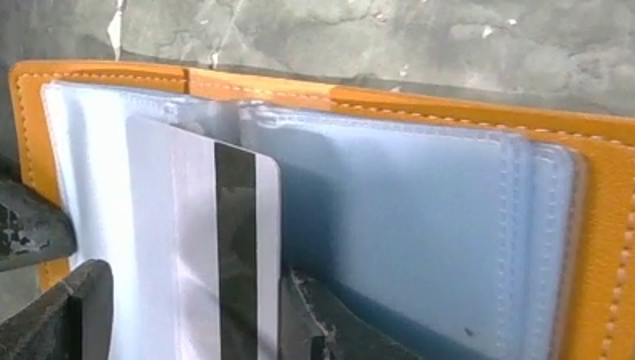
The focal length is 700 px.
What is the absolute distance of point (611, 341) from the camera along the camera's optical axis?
0.374ft

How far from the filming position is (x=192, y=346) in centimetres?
16.7

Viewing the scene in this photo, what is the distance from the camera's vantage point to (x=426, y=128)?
12.4cm

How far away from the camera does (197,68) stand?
6.38 inches

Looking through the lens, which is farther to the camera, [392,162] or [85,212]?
[85,212]

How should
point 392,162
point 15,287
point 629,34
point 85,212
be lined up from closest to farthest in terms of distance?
point 629,34, point 392,162, point 85,212, point 15,287

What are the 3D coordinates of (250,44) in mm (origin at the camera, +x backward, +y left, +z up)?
(-152, 15, 30)

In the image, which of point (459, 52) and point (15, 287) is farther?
point (15, 287)

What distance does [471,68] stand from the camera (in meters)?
0.123

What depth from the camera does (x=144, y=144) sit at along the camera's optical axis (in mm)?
166

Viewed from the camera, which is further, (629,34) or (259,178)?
(259,178)

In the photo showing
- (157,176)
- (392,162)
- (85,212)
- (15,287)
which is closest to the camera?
(392,162)

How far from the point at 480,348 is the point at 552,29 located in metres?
0.054

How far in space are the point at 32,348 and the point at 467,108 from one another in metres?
0.080

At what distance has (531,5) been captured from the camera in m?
0.115

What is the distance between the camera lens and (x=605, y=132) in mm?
110

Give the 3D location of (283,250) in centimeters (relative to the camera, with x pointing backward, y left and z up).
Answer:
(-14.5, 0.7, -1.5)

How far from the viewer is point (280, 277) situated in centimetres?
14.5

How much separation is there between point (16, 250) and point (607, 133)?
0.495 feet

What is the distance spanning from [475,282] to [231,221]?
0.174ft

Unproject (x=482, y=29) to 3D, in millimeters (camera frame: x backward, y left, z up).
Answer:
(-120, -27, 25)

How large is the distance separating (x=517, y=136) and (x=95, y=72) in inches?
4.55

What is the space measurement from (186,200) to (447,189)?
0.208 ft
